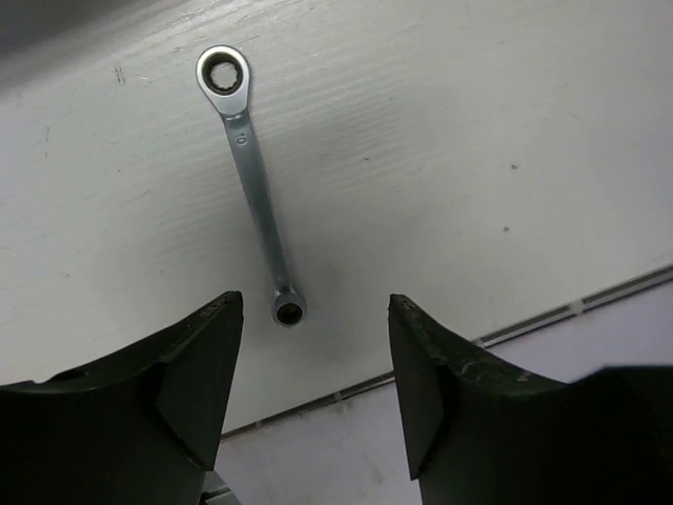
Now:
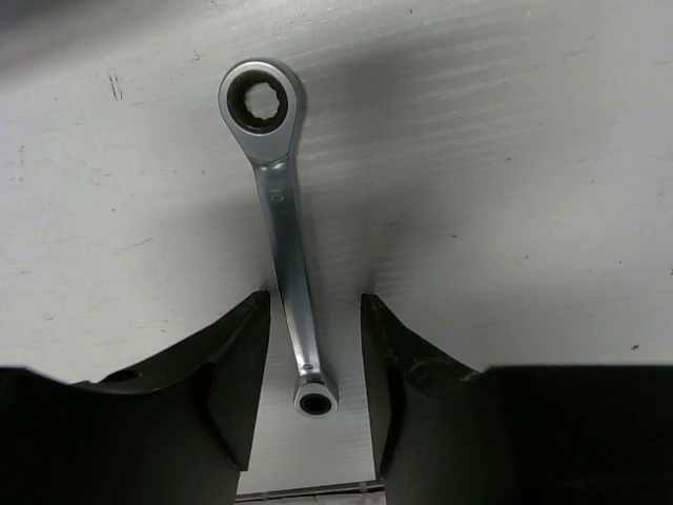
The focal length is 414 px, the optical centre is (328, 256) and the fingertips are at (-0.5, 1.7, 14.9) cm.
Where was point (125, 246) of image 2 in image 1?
[129, 200]
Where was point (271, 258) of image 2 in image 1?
[242, 192]
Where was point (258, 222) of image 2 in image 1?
[230, 166]
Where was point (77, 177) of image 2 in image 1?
[91, 147]
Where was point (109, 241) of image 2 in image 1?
[116, 197]
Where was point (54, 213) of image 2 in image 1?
[71, 179]
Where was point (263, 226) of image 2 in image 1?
[234, 168]
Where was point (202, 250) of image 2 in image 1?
[189, 195]
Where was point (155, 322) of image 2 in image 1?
[154, 265]
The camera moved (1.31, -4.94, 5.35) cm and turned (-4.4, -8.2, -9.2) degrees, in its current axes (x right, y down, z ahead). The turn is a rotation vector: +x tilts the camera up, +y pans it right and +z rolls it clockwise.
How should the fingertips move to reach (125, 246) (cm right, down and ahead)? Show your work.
Same point in image 1: (129, 200)
Lens distortion: small
Corrected for the turn = (129, 200) rotated by (4.4, 8.2, 9.2) degrees = (208, 146)
Shift in y = 146 - 246 = -100 px
Pixels from centre = 146 - 256 = -110 px
Depth = (focal length * move down - pixels from centre * move ahead) / shift = (414 * (-4.94) - (-110) * 5.35) / (-100) = (-2045.16 - (-588.5)) / (-100) = -1456.66 / (-100) = 14.6 cm
Right of the camera = (x - centre x) * depth / focal length = (125 - 328) * 14.6 / 414 = -7.2 cm
Down from the camera = (y - centre y) * depth / focal length = (246 - 256) * 14.6 / 414 = -0.4 cm
From the fingertips = (right, down, depth) - fingertips = (-7.2, -0.4, 14.6) - (-0.5, 1.7, 14.9) = (-6.7, -2.1, -0.3) cm
Between the fingers? no
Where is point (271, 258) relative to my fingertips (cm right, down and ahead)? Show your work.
Same point in image 1: (242, 192)
Lens distortion: small
Corrected for the turn = (242, 192) rotated by (4.4, 8.2, 9.2) degrees = (315, 152)
Shift in y = 152 - 258 = -106 px
Pixels from centre = 152 - 256 = -104 px
Depth = (focal length * move down - pixels from centre * move ahead) / shift = (414 * (-4.94) - (-104) * 5.35) / (-106) = (-2045.16 - (-556.4)) / (-106) = -1488.76 / (-106) = 14.0 cm
Right of the camera = (x - centre x) * depth / focal length = (271 - 328) * 14.0 / 414 = -1.9 cm
Down from the camera = (y - centre y) * depth / focal length = (258 - 256) * 14.0 / 414 = 0.1 cm
From the fingertips = (right, down, depth) - fingertips = (-1.9, 0.1, 14.0) - (-0.5, 1.7, 14.9) = (-1.4, -1.6, -0.9) cm
Between the fingers? maybe
